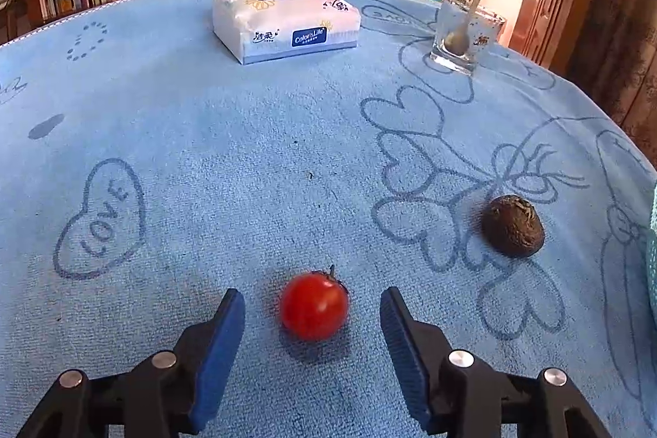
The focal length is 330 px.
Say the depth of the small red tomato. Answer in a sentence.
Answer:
The depth is 0.119 m.
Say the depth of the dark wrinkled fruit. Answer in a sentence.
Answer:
The depth is 0.155 m.
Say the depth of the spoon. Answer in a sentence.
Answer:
The depth is 0.284 m.
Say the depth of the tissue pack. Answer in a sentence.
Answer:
The depth is 0.252 m.
